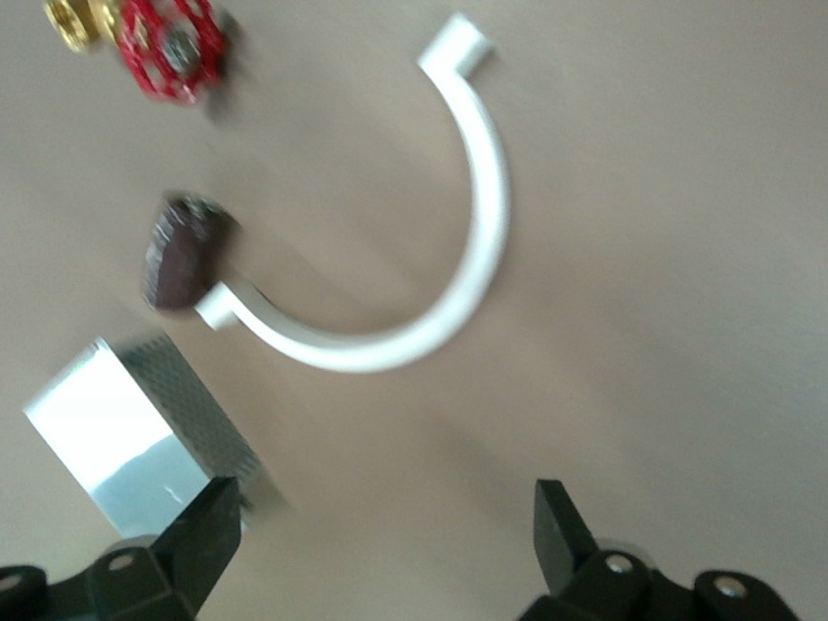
1. How big is the sideways gap from the hand to the red valve, and which way?
left 98 millimeters
2. Find how much the red valve is above or below the end effector axis, per the wrist camera.
up 177 millimeters
3. Robot self-check: advance 29 millimeters in gripper direction; still short of the red valve?
yes
